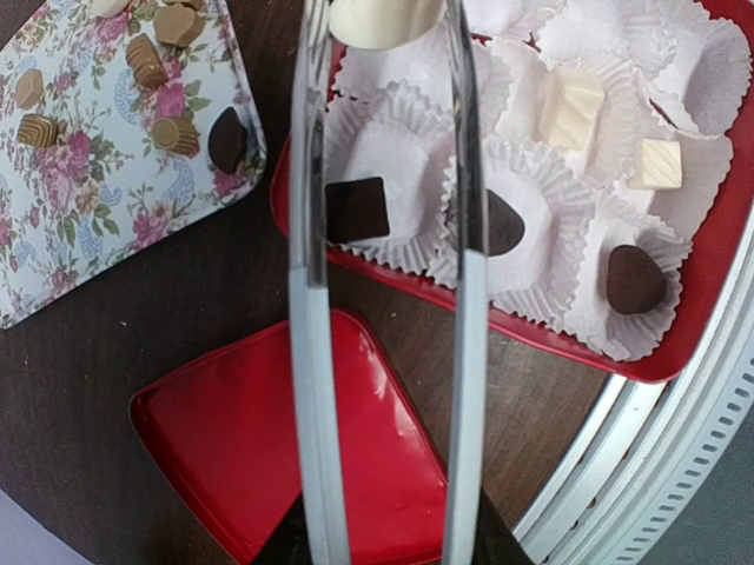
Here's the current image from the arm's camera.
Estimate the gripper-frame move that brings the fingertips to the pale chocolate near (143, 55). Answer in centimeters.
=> Left 13.3 centimeters; up 13.7 centimeters; forward 13.2 centimeters.
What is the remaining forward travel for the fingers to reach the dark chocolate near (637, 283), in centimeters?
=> About 8.8 centimeters.
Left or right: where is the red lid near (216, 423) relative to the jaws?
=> Left.
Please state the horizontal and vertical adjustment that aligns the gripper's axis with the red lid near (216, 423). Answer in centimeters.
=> Left 11.1 centimeters; down 8.2 centimeters.
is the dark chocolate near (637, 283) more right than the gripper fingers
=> Yes.
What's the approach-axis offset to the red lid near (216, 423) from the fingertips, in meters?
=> About 0.110 meters.
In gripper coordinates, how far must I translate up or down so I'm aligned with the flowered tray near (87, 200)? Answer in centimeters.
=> Up 5.9 centimeters.
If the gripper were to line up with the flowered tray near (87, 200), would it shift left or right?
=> Left.
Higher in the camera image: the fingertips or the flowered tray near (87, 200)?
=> The flowered tray near (87, 200).
